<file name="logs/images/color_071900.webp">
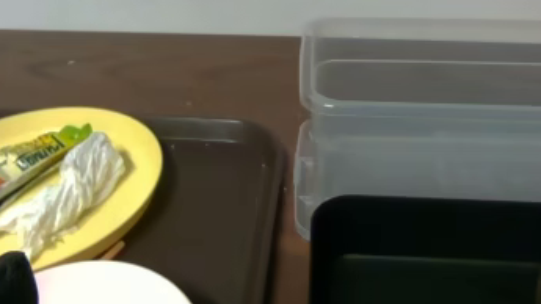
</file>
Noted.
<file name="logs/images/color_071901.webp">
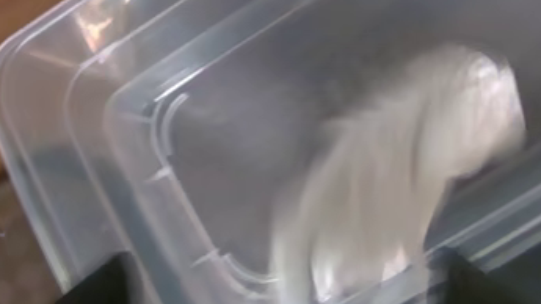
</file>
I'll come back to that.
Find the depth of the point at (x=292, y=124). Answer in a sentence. The point at (x=292, y=124) appears at a camera distance of 0.244 meters.
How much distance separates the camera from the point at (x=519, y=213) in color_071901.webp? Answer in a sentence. The camera sees the point at (x=519, y=213) in color_071901.webp at a depth of 0.230 meters.
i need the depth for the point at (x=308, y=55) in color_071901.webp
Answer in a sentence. The camera depth at the point at (x=308, y=55) in color_071901.webp is 0.247 meters.
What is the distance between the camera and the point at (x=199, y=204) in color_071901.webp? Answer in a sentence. The camera sees the point at (x=199, y=204) in color_071901.webp at a depth of 0.247 meters.
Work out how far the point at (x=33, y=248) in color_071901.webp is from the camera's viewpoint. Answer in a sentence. The z-distance from the camera to the point at (x=33, y=248) in color_071901.webp is 0.265 meters.
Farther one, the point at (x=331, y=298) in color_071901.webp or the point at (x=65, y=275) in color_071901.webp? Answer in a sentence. As for the point at (x=331, y=298) in color_071901.webp and the point at (x=65, y=275) in color_071901.webp, the farther away is the point at (x=331, y=298) in color_071901.webp.
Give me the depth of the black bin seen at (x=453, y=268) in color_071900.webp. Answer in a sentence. In camera coordinates, the black bin seen at (x=453, y=268) in color_071900.webp has a depth of 0.312 meters.
